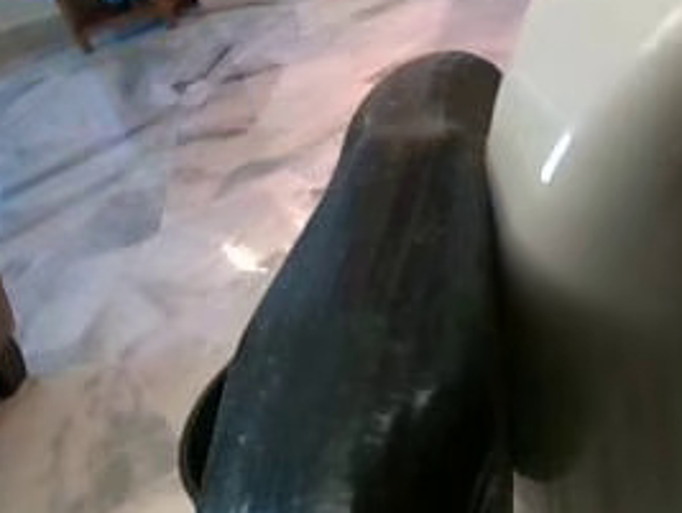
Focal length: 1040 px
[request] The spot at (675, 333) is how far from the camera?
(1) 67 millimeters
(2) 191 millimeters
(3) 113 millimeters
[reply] 1
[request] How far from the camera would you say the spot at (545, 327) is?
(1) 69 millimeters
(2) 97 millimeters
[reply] 1
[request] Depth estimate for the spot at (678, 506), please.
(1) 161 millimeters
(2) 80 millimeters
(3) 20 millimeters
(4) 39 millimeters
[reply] 2
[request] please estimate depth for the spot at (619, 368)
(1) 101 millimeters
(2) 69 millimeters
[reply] 2
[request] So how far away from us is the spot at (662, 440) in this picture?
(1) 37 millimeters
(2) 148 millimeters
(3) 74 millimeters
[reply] 3
